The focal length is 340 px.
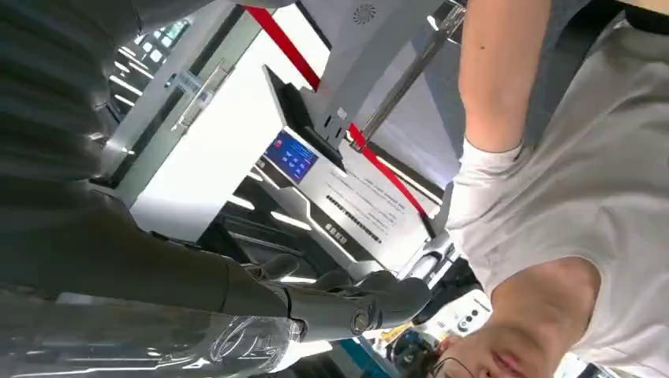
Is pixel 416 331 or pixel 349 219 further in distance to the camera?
pixel 349 219

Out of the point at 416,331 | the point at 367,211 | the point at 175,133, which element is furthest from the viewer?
the point at 367,211

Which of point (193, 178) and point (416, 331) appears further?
point (193, 178)

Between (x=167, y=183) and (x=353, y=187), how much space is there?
16.539ft

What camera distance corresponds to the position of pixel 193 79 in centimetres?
329.7

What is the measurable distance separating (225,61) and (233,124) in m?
0.610

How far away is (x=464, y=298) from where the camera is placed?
5.618ft

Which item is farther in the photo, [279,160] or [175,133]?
[279,160]

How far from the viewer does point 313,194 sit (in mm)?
8257

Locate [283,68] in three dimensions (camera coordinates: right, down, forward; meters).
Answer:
(-0.519, -1.269, 3.491)

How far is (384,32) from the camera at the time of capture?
1.304 meters

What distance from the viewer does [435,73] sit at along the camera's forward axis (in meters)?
2.656

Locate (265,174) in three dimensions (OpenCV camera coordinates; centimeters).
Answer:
(-170.4, -43.1, 847.0)

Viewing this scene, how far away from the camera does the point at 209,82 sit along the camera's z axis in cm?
316.1

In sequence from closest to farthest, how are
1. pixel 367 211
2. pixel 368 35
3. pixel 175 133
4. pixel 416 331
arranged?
pixel 368 35 → pixel 416 331 → pixel 175 133 → pixel 367 211

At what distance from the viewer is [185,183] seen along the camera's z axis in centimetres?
343.1

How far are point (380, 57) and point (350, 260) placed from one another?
6.617 meters

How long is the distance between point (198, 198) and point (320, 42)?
2.137m

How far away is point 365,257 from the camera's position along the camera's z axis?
7.526 metres

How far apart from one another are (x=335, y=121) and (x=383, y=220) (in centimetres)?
630.5

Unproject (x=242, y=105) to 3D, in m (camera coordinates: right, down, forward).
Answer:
(-0.910, -0.854, 3.384)

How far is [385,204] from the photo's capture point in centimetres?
754.5

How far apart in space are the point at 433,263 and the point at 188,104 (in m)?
2.616
